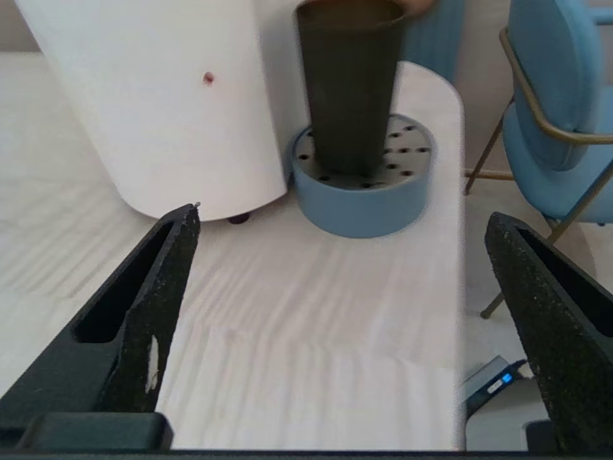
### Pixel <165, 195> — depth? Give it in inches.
14.9

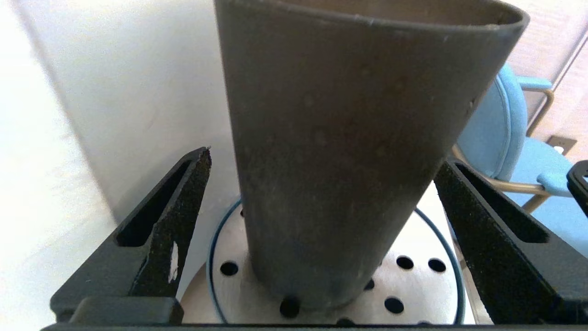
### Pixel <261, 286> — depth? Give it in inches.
6.4

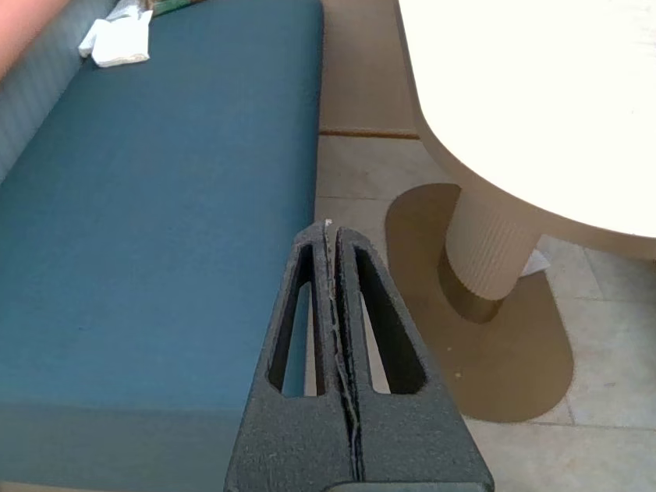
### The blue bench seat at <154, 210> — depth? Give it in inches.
29.7

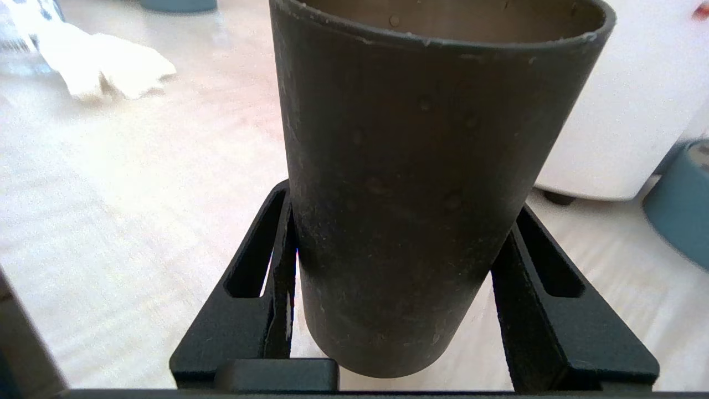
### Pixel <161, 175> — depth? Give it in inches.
11.1

